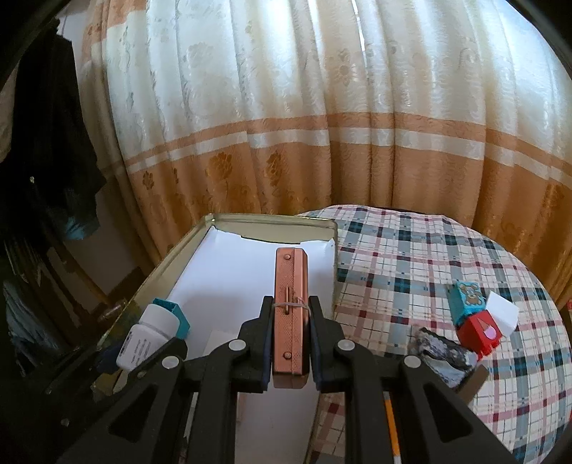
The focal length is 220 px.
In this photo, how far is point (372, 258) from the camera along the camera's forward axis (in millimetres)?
291

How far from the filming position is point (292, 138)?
484 millimetres

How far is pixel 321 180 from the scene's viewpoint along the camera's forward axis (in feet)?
1.515

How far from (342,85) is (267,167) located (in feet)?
0.802

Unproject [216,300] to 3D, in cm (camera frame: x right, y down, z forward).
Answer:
(-8.3, 6.4, 24.0)

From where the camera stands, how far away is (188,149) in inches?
22.77

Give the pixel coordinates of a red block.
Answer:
[479, 330]

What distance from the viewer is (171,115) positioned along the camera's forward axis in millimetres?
512

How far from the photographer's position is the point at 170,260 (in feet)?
0.808

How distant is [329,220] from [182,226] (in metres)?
0.744

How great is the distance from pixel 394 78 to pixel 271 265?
388mm

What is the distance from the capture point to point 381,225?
0.340 metres

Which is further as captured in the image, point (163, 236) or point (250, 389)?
point (163, 236)

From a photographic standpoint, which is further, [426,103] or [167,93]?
[167,93]

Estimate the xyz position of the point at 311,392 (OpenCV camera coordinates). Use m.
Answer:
(0.019, 0.120, 0.151)

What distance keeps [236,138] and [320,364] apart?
609 millimetres

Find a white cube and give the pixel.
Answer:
[504, 310]

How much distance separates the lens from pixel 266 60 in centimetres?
36.0

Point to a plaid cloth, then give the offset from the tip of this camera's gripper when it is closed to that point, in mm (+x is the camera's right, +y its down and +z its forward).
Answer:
(411,257), offset (174, -20, 148)

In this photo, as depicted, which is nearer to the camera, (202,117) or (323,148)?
(323,148)

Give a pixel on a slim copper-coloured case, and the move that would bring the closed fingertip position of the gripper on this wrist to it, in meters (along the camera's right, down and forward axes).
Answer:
(290,313), offset (0.000, -0.005, -0.030)
